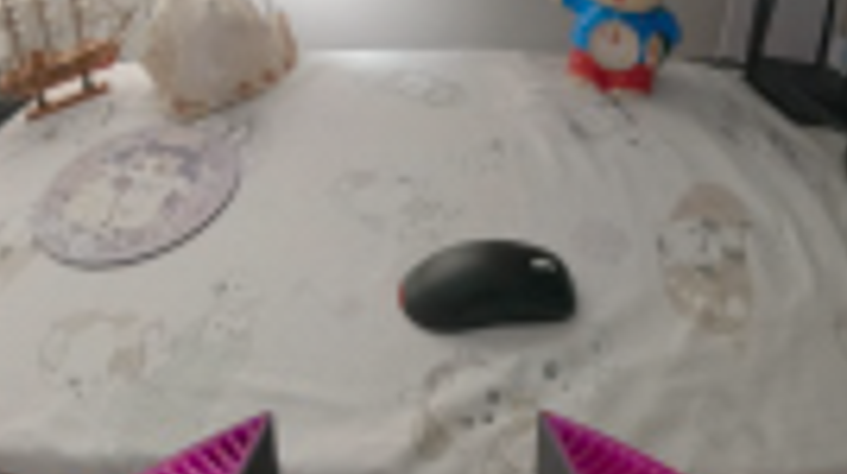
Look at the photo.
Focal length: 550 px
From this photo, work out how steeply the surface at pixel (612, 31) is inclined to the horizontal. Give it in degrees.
89°.

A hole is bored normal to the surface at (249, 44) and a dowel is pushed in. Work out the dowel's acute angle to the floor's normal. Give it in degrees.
85°.

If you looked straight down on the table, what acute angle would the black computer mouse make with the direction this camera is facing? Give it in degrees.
88°.

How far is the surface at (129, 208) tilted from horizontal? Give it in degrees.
2°.

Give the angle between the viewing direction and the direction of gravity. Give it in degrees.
47°.

